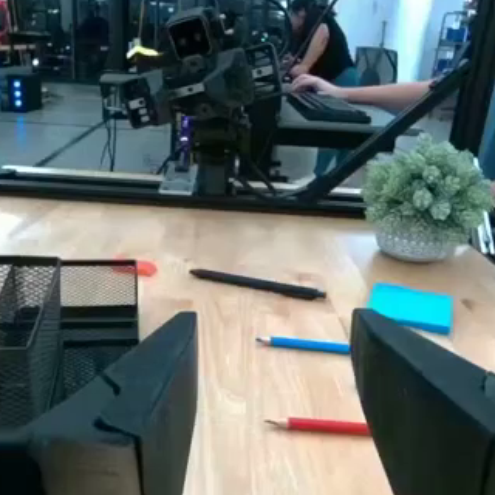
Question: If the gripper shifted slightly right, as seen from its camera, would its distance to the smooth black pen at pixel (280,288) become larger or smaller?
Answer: Smaller

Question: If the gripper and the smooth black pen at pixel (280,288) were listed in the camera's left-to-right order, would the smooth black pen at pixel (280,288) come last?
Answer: Yes

